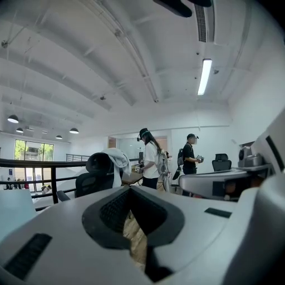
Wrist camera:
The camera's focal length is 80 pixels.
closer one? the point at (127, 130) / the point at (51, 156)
point at (127, 130)
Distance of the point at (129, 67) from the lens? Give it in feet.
6.6
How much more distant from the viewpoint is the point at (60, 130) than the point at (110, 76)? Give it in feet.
8.8
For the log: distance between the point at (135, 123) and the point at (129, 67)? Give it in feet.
7.5
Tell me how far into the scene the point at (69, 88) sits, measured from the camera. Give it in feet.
7.7
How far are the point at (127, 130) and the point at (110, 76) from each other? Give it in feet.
7.8
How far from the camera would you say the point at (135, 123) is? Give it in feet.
12.5
